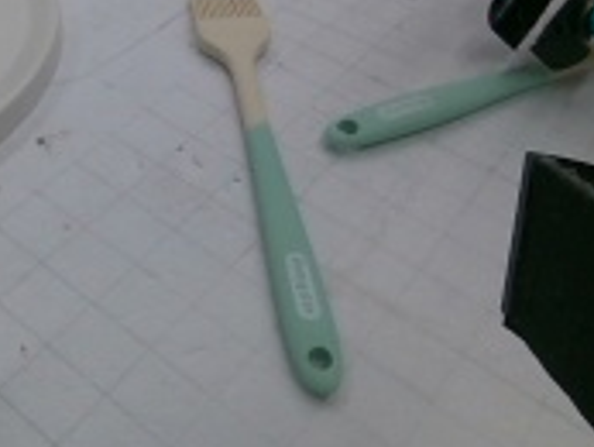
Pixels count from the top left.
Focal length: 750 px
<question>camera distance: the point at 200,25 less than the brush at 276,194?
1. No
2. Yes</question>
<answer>1.</answer>
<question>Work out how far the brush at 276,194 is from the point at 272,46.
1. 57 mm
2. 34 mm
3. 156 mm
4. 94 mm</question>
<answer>4.</answer>
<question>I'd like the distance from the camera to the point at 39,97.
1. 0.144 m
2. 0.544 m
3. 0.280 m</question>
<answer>3.</answer>
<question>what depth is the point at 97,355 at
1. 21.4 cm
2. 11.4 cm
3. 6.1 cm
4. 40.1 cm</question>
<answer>1.</answer>
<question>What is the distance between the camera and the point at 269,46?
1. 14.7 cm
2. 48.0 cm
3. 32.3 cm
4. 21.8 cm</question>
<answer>3.</answer>
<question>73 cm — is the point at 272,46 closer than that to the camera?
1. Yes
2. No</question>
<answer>1.</answer>
